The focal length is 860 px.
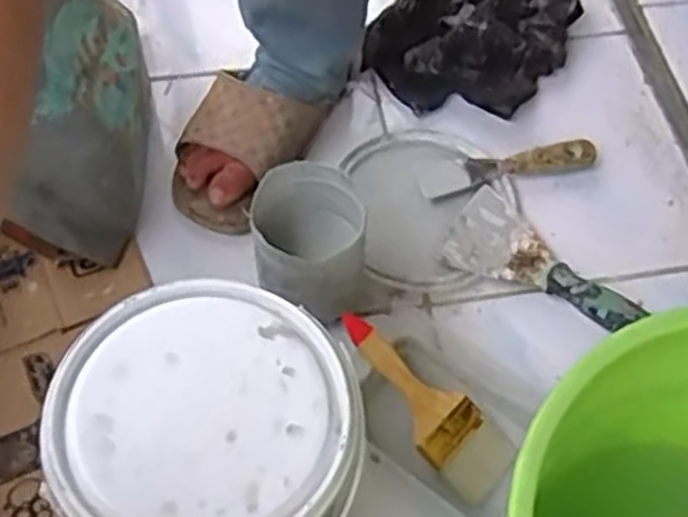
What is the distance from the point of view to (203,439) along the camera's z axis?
1.609 ft

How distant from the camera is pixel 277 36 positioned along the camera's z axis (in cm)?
75.4

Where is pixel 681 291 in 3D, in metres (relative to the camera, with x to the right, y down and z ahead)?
(0.307, 0.030, 0.778)

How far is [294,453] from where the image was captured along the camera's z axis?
490 mm

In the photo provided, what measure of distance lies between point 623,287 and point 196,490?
46.8cm

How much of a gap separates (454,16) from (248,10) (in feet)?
0.82

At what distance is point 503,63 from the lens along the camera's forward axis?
886 millimetres

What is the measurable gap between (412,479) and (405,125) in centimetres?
36.2

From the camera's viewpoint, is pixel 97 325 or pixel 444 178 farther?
pixel 444 178

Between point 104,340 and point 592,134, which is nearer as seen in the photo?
point 104,340

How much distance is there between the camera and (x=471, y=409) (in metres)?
0.67

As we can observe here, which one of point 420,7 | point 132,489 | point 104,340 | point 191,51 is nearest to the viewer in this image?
point 132,489

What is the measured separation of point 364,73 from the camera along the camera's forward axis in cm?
88.8

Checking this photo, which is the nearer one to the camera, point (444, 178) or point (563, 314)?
point (563, 314)

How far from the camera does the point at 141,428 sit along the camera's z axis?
490mm

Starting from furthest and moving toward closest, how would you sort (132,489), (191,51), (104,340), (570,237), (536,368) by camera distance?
(191,51)
(570,237)
(536,368)
(104,340)
(132,489)

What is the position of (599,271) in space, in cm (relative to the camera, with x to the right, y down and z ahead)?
(23.5, 1.2, 79.0)

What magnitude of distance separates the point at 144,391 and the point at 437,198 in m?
0.39

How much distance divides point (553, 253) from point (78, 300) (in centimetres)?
41.8

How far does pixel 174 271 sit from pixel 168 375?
296mm

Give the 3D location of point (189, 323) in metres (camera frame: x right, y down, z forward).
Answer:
(-0.094, 0.039, 0.528)

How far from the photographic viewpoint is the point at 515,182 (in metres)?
0.82

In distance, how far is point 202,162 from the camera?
800 mm
